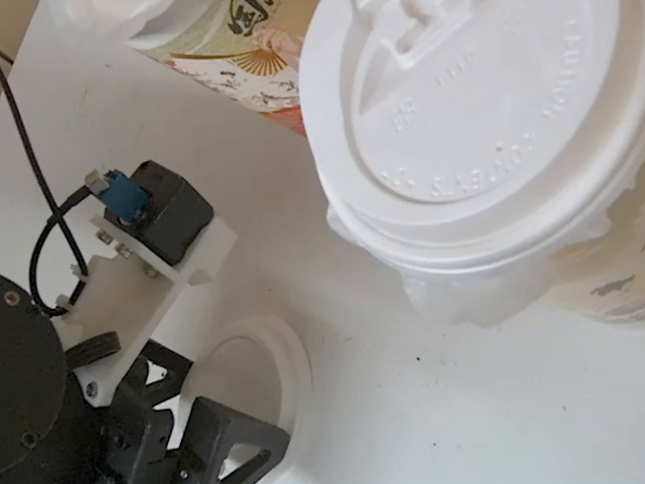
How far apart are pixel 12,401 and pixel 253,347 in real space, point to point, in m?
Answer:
Close to 0.177 meters.
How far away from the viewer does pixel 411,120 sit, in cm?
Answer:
Depth: 14.9 centimeters.
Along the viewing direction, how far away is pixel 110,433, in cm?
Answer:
I'd estimate 29.2 centimeters.
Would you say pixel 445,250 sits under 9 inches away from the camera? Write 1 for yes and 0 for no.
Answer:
1
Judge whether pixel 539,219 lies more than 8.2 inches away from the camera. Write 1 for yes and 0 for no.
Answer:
0
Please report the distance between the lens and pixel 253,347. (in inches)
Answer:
Somewhere near 15.2 inches.
